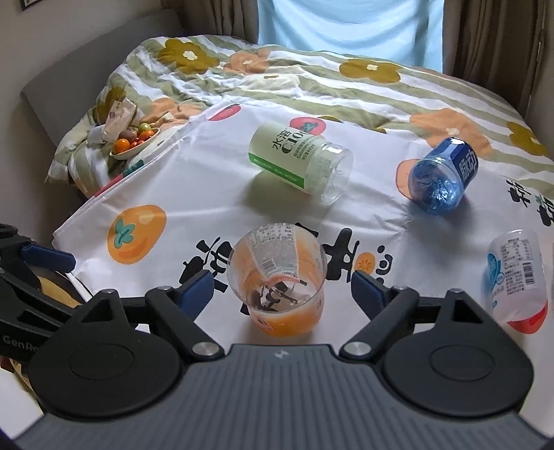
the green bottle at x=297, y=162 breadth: 5.8 cm
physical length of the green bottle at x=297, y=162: 12.0 cm
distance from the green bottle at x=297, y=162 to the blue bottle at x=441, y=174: 15.2 cm
